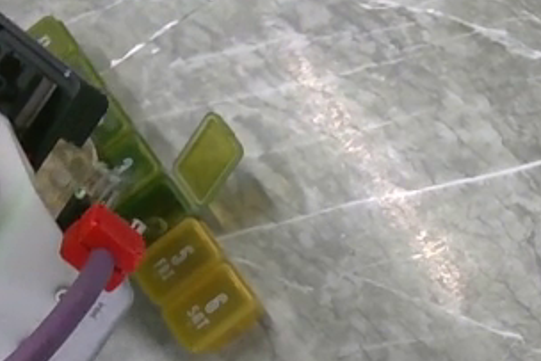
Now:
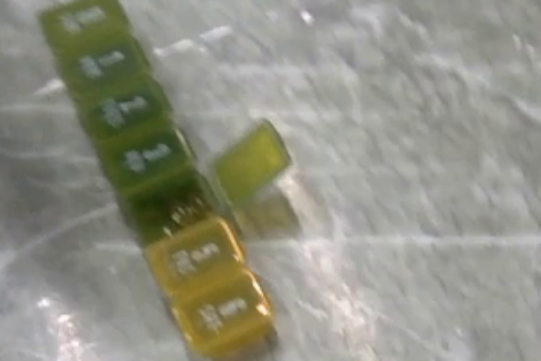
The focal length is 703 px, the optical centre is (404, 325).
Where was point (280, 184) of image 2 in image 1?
[249, 168]
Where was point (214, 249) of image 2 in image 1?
[190, 251]
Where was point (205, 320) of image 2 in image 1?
[194, 321]
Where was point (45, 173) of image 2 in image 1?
hidden
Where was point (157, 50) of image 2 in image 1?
[114, 61]
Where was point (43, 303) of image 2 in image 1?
hidden
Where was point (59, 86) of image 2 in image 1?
hidden
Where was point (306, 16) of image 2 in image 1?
out of view
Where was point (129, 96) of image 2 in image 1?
hidden
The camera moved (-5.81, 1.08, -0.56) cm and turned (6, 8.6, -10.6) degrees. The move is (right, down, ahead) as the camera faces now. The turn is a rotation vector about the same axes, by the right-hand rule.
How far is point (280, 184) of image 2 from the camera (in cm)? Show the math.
In image 1: (249, 168)
Lens distortion: small
Without the rotation = (249, 168) rotated by (-6, -8.6, 10.6) degrees = (165, 202)
Parallax in x = 165 - 280 = -115 px
Pixels from centre = 165 - 404 = -239 px
Depth = (focal length · move right - pixels from centre · move ahead) / parallax = (703 · (-5.81) - (-239) · (-0.56)) / (-115) = (-4084.43 - 133.84) / (-115) = -4218.27 / (-115) = 36.7 cm
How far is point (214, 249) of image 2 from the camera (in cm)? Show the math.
In image 1: (190, 251)
Lens distortion: small
Without the rotation = (190, 251) rotated by (-6, -8.6, 10.6) degrees = (83, 272)
Parallax in x = 83 - 214 = -131 px
Pixels from centre = 83 - 404 = -321 px
Depth = (focal length · move right - pixels from centre · move ahead) / parallax = (703 · (-5.81) - (-321) · (-0.56)) / (-131) = (-4084.43 - 179.76) / (-131) = -4264.19 / (-131) = 32.6 cm
